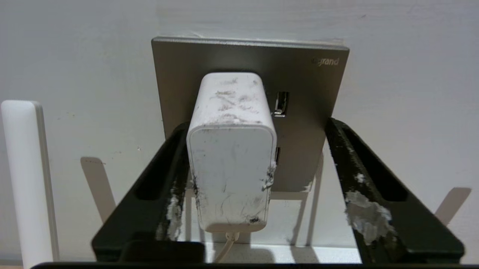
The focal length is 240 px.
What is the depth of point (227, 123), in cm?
7.1
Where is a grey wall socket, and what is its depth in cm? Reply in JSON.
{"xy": [306, 86], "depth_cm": 11.0}
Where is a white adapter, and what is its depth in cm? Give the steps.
Pixel: (231, 149)
Edge pixels: (188, 158), (275, 158)
Size in the image = 275 - 188 = 87 px
Actual size ≈ 2.8 cm
Distance = focal length * actual size / size in the image = 240 * 2.8 / 87 = 7.7 cm
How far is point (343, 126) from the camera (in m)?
0.108
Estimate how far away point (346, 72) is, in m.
0.114
